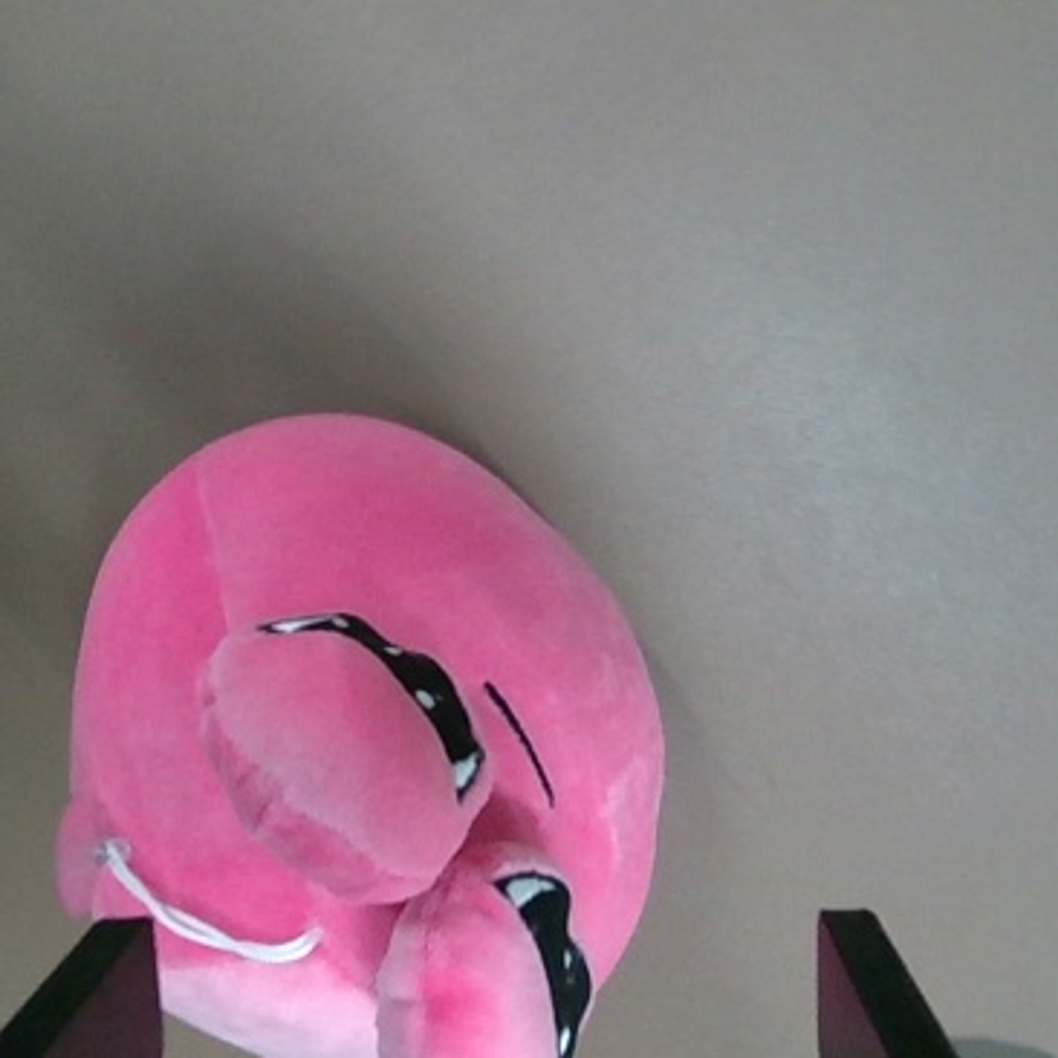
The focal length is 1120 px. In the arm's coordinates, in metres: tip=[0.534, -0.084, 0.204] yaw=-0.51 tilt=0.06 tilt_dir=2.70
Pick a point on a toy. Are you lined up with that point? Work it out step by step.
Toy: pixel (371, 744)
Where the gripper would land: (533, 743)
Error right in the picture ~ -0.022 m
Error up in the picture ~ 0.020 m
Picture right, in the arm's axes = (cos(yaw), sin(yaw)) = (cos(-0.51), sin(-0.51)) = (0.873, -0.488)
Picture up, in the arm's axes = (-sin(yaw), cos(yaw)) = (0.488, 0.873)
Move = error right * picture right + error up * picture up = -0.022 * (0.873, -0.488) + 0.020 * (0.488, 0.873) = (-0.009, 0.028) m
Target = tip + move = (0.534, -0.084) + (-0.009, 0.028) = (0.525, -0.056) m
Distance to move = sqrt((-0.009)**2 + 0.028**2) = 0.029 m
Lined up (within 0.02 m)? 0.029 >= 0.02, so no
